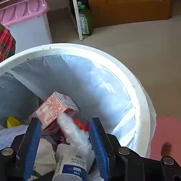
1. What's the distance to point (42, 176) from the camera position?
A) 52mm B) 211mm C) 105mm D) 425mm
B
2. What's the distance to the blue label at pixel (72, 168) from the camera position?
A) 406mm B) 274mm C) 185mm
C
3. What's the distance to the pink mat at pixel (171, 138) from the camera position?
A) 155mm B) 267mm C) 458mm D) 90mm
C
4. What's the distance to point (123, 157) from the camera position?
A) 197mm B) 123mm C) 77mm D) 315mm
C
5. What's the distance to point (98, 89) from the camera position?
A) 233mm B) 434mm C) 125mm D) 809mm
A
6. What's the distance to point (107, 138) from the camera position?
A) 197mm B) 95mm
B
